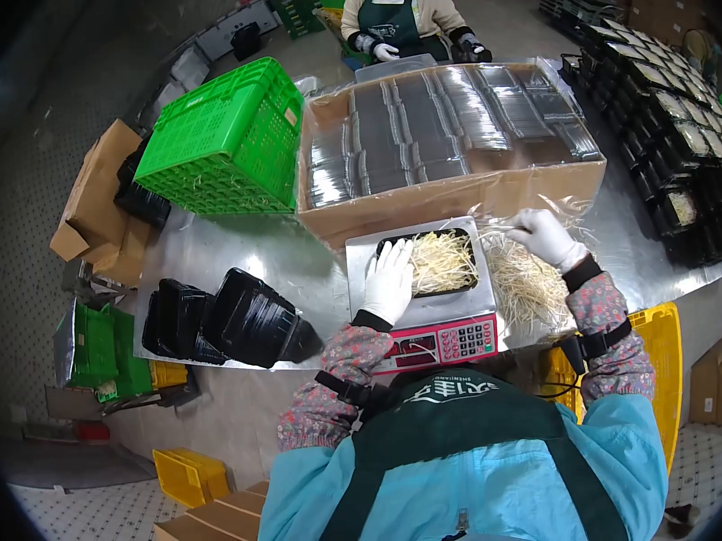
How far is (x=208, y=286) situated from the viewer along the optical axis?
33.29 inches

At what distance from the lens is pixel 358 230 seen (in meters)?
0.673

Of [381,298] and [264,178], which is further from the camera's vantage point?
[264,178]

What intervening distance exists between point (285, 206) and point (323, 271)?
23.4cm

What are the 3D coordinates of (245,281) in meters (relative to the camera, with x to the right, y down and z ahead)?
(-0.276, 0.026, 0.622)

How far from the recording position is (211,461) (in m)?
1.398

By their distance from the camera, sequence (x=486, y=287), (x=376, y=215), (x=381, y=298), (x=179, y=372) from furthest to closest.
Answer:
(x=179, y=372), (x=376, y=215), (x=486, y=287), (x=381, y=298)

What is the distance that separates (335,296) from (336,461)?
1.604 feet

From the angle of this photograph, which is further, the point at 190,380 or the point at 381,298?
the point at 190,380

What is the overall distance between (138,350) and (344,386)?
1101 millimetres

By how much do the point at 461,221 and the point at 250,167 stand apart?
521mm

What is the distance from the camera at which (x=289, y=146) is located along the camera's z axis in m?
0.751

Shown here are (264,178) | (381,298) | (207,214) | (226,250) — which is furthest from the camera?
(207,214)

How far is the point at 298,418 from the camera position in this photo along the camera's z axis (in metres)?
0.339

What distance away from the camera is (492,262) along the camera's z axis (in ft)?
2.040

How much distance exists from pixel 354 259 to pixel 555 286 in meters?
0.483

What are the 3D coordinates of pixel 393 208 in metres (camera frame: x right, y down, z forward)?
(0.069, -0.130, 0.573)

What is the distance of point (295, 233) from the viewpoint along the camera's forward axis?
0.818 m

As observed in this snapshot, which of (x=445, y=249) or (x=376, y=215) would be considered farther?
(x=376, y=215)

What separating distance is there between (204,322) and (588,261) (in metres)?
0.789

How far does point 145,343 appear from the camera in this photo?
0.640 metres

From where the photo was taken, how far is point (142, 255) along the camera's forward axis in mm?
1072

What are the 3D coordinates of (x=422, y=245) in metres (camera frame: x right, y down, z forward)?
(0.112, -0.045, 0.497)
